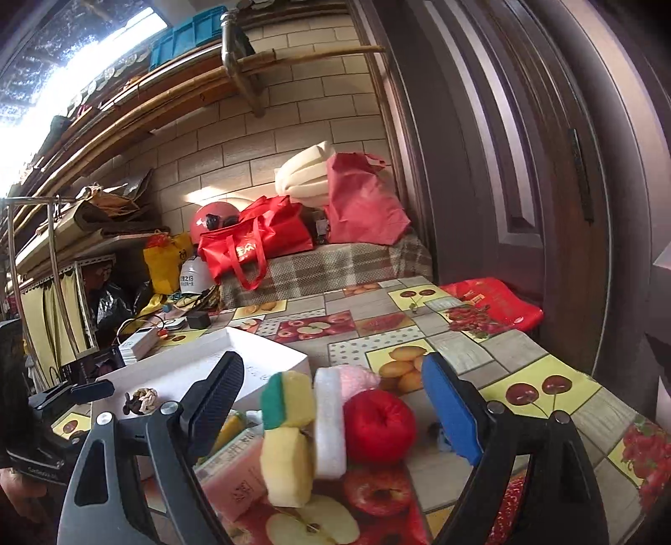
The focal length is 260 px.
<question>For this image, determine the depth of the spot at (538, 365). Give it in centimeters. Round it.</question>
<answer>23 cm</answer>
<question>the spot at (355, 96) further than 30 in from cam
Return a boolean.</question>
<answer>true</answer>
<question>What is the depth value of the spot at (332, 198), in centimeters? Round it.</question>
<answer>81 cm</answer>
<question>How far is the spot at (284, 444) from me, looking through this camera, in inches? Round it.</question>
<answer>6 in</answer>
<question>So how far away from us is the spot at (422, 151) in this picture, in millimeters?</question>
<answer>741 mm</answer>
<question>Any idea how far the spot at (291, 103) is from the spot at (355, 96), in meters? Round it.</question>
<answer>0.32 m</answer>
